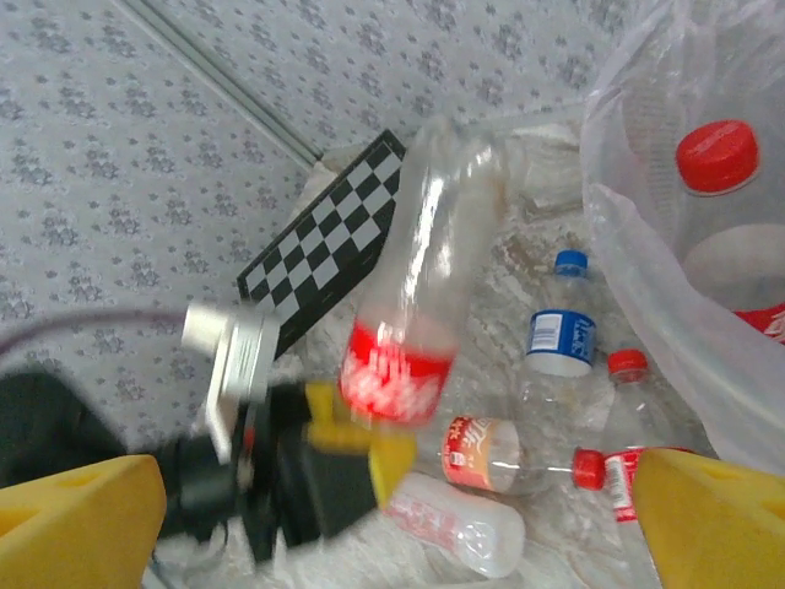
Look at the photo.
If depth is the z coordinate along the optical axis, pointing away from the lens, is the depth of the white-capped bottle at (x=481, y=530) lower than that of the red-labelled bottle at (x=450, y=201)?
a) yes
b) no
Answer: b)
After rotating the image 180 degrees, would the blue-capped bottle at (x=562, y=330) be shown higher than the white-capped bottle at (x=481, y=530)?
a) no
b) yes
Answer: a)
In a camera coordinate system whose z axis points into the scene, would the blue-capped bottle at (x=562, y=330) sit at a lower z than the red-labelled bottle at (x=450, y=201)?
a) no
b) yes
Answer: a)
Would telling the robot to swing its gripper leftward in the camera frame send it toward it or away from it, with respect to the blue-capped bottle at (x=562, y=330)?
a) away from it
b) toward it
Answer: a)
